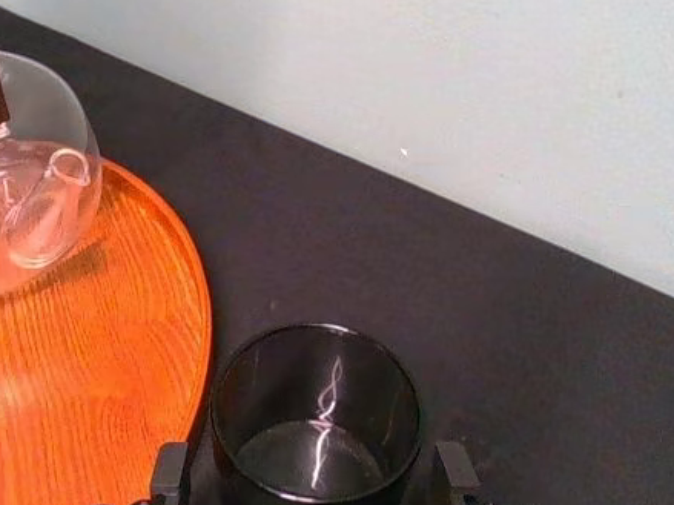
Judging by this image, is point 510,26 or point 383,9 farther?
point 383,9

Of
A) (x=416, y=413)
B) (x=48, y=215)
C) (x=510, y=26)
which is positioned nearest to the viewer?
(x=416, y=413)

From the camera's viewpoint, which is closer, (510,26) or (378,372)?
(378,372)

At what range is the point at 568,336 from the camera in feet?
0.971

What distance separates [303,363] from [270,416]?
28 mm

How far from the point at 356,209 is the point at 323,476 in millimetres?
174

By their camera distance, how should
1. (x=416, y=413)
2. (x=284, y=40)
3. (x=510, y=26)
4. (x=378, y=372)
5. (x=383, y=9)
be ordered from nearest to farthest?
1. (x=416, y=413)
2. (x=378, y=372)
3. (x=510, y=26)
4. (x=383, y=9)
5. (x=284, y=40)

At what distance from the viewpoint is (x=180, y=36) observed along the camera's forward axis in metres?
0.434

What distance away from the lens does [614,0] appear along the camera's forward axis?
270 mm

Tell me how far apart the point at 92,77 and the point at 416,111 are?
0.868 feet

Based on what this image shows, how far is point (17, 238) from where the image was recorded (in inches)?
9.70

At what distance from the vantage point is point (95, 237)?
316 millimetres

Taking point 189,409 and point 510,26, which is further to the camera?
point 510,26

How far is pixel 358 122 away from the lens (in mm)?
382

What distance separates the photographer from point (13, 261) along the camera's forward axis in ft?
0.823

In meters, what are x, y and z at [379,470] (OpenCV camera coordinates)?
(0.016, 0.084, 0.230)

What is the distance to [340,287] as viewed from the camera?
1.012 ft

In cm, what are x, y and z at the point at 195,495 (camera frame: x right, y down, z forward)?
(-5.3, 9.1, 21.9)

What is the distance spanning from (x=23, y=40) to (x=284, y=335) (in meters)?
0.437

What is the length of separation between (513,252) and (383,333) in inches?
3.92

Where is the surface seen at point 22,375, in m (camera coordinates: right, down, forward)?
(-0.135, 0.053, 0.247)

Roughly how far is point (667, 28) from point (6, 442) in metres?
0.316

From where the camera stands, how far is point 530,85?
0.309m
